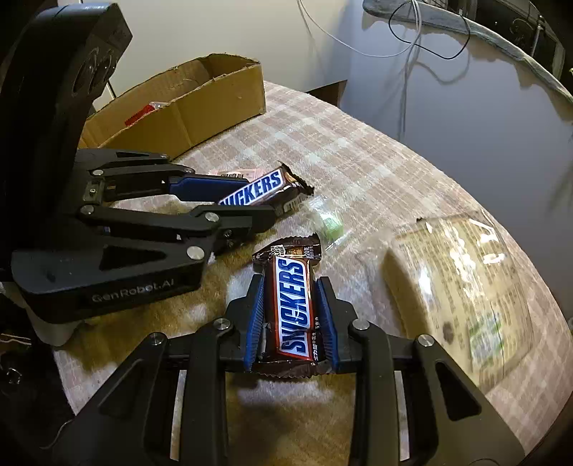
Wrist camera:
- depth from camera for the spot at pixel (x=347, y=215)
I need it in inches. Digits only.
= 6.0
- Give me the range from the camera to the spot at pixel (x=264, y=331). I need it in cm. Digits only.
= 9.8
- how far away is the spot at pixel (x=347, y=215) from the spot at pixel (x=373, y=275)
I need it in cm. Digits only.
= 4.6
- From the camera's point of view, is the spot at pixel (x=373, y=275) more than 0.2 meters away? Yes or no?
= no
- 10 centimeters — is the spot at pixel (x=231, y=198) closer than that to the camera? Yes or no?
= no
